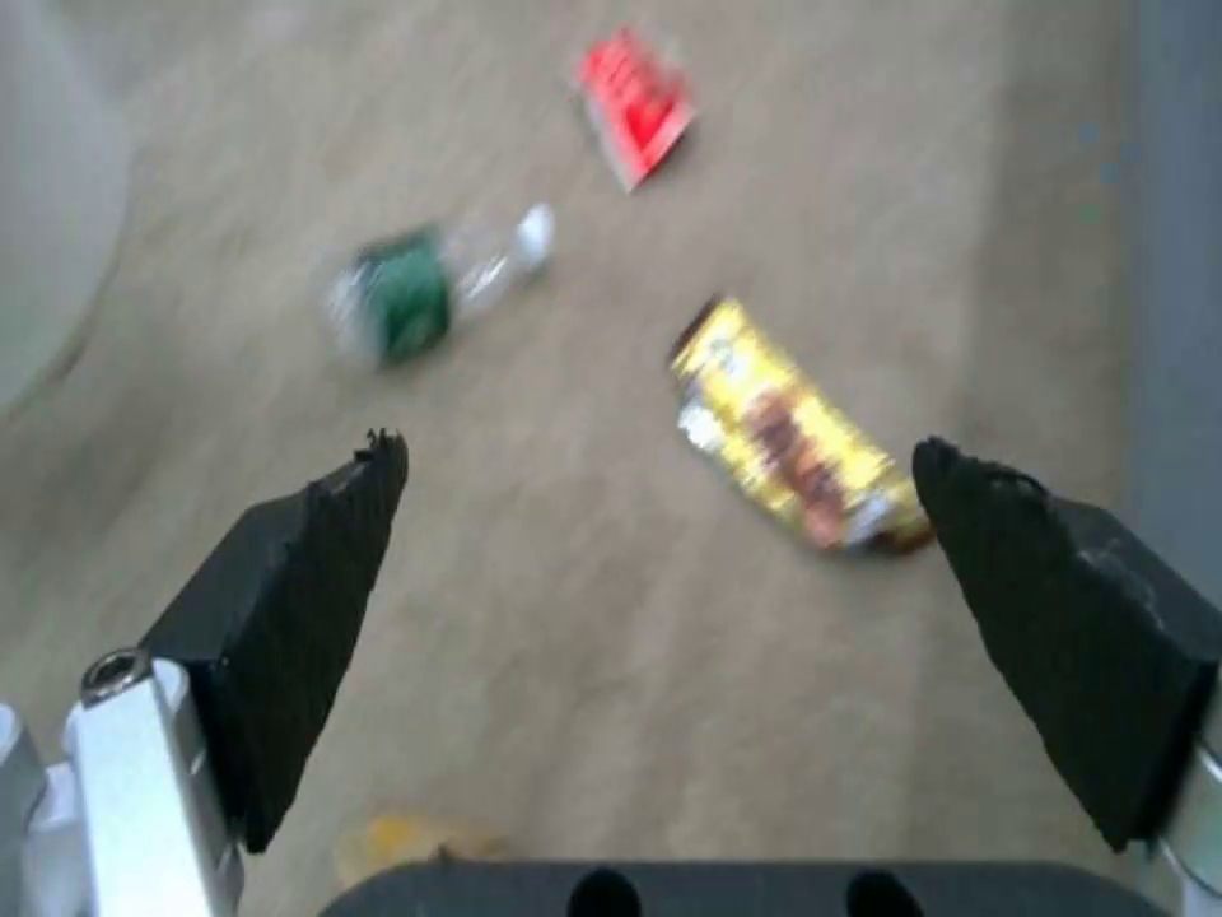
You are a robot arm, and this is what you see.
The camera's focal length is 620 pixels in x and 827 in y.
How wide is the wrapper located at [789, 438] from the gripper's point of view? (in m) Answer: Approximately 0.084 m.
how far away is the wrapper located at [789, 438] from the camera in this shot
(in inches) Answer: Approximately 16.9 in.
